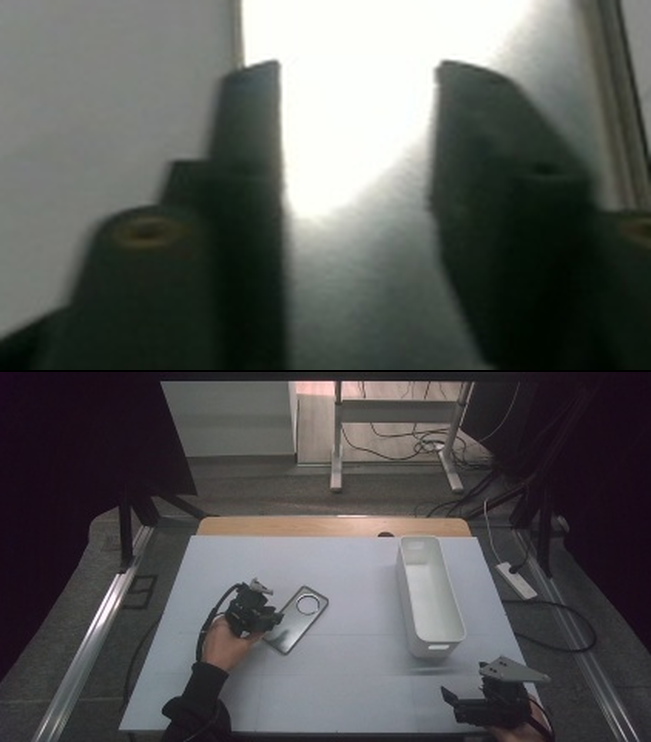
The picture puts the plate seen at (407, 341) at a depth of 0.138 m.
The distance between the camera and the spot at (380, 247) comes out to 0.142 m.
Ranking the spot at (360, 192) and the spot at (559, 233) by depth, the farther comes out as the spot at (360, 192).
